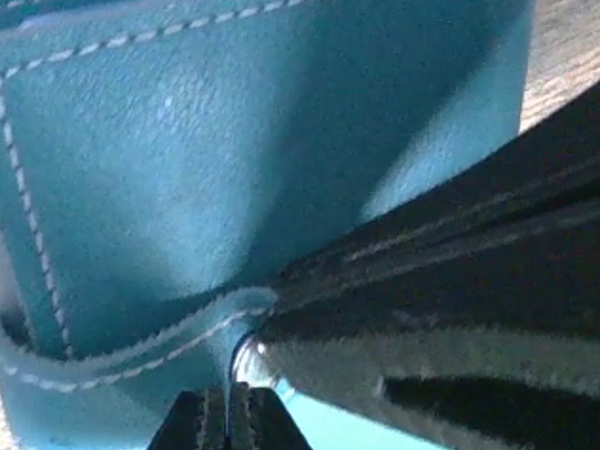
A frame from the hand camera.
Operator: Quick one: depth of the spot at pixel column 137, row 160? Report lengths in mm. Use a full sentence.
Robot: The estimated depth of the spot at pixel column 137, row 160 from the camera is 84 millimetres.
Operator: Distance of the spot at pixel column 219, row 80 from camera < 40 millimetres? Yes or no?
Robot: no
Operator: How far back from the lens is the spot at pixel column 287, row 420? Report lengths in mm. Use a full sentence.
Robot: The estimated depth of the spot at pixel column 287, row 420 from the camera is 83 millimetres.
